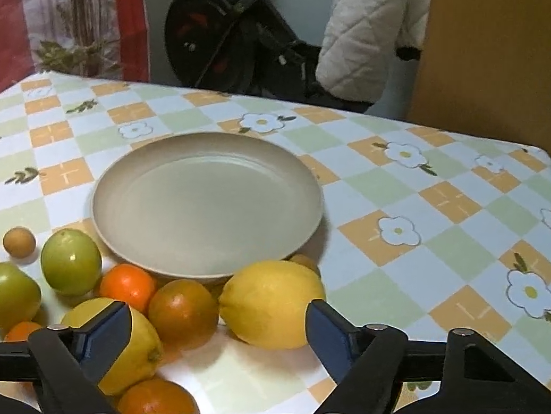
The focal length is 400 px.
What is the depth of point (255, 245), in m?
0.311
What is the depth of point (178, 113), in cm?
50.9
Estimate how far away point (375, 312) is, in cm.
26.5
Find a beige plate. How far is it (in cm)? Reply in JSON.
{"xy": [196, 206], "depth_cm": 35.2}
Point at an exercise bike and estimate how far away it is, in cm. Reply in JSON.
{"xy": [229, 40], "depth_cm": 125.0}
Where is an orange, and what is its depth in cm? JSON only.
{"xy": [155, 396], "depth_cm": 18.5}
